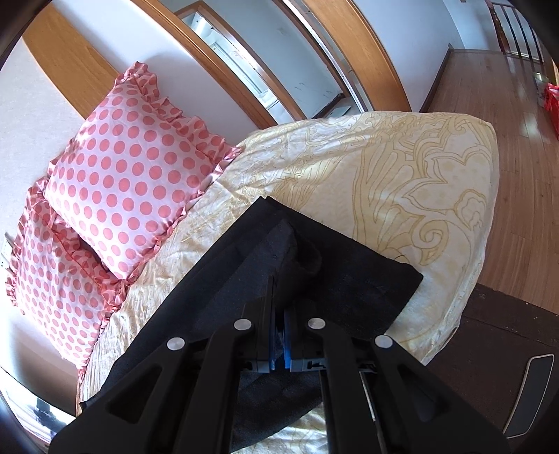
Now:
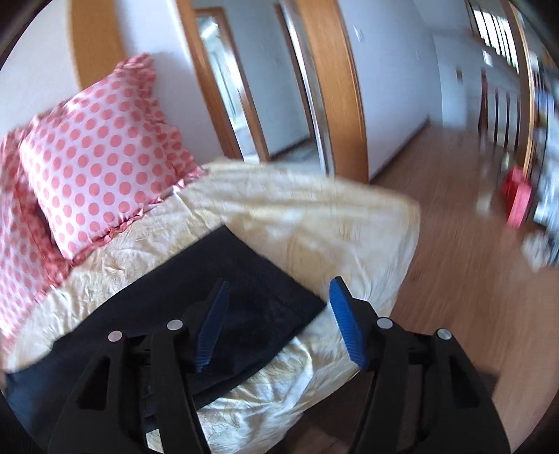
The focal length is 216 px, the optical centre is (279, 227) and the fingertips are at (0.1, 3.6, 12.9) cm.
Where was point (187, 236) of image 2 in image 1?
[231, 221]
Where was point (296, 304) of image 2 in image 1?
[381, 283]
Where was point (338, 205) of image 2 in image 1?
[401, 139]
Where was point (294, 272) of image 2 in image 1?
[369, 237]
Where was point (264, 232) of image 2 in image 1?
[319, 193]
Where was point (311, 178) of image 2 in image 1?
[357, 118]
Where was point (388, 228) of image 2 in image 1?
[470, 155]
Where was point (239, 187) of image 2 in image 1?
[280, 152]
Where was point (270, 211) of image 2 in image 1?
[319, 166]
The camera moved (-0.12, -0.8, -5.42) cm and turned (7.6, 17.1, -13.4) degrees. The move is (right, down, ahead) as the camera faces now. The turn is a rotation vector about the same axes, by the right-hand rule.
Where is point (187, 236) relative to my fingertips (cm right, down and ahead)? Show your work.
Match in image 1: (231, 221)
Lens distortion: too large to triangulate
Depth ≈ 27.3 cm
Right of the camera ≈ -12.4 cm
Down from the camera ≈ 1.2 cm
From the fingertips = (right, down, depth) − fingertips = (-12.4, 1.2, 27.3) − (0.1, 3.6, 12.9) = (-12.5, -2.4, 14.4) cm
Between the fingers? no
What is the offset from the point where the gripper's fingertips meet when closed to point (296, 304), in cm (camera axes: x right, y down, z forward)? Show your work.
Match in image 1: (381, 283)
Lens distortion: too large to triangulate
Depth ≈ 15.9 cm
Right of the camera ≈ 1.3 cm
Down from the camera ≈ 5.9 cm
From the fingertips = (right, down, depth) − fingertips = (1.3, 5.9, 15.9) − (0.1, 3.6, 12.9) = (1.2, 2.3, 3.0) cm
Between the fingers? no
